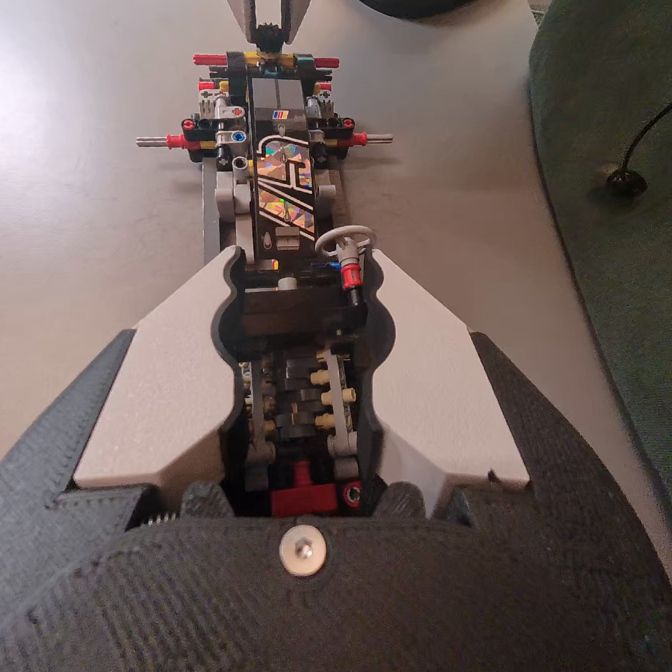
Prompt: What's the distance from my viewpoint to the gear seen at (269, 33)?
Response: About 6.1 inches

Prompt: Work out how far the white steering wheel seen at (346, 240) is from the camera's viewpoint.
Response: About 5.6 inches

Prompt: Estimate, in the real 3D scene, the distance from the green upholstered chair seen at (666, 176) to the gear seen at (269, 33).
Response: About 7.5 inches

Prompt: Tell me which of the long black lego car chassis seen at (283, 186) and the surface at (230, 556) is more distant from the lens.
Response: The long black lego car chassis seen at (283, 186)

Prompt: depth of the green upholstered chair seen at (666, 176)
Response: About 7.0 inches

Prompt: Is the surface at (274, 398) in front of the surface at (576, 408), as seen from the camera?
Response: Yes

